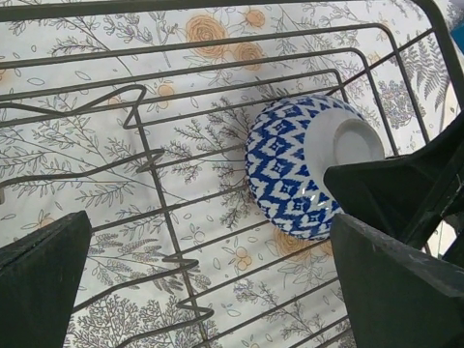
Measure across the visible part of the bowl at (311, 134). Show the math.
True size ≈ 10.0 cm
Opposite edges: (266, 214), (344, 103)
Size in pixels = √((344 − 266)² + (214 − 103)²) = 136 px
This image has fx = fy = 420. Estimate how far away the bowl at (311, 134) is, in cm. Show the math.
Distance from the camera = focal length × true size ÷ size in pixels = 420 × 10.0 ÷ 136 = 30.9 cm
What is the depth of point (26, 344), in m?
0.100
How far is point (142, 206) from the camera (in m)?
0.297
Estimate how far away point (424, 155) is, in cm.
18.8
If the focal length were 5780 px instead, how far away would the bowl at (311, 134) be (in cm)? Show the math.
Distance from the camera = focal length × true size ÷ size in pixels = 5780 × 10.0 ÷ 136 = 425.0 cm
